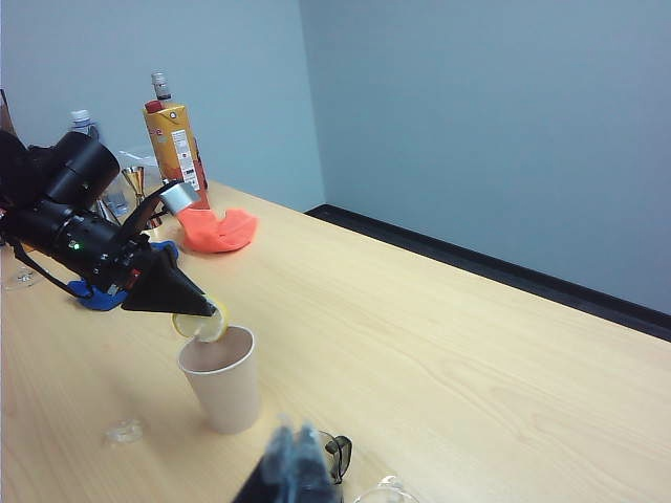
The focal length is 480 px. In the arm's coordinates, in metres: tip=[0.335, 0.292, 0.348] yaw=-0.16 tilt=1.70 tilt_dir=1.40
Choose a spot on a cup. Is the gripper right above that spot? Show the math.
Cup: at (234, 387)
Where the gripper would land: below the picture
Error right in the picture ~ -0.119 m
Error up in the picture ~ 0.297 m
Picture right, in the arm's axes = (cos(yaw), sin(yaw)) = (cos(-0.16), sin(-0.16)) = (0.987, -0.159)
Picture up, in the arm's axes = (-sin(yaw), cos(yaw)) = (0.159, 0.987)
Move = error right * picture right + error up * picture up = -0.119 * (0.987, -0.159) + 0.297 * (0.159, 0.987) = (-0.070, 0.312) m
Target = tip + move = (0.335, 0.292) + (-0.070, 0.312) = (0.265, 0.604) m
Distance to move = sqrt((-0.070)**2 + 0.312**2) = 0.320 m
Lined up (within 0.02 m)? 0.320 >= 0.02, so no
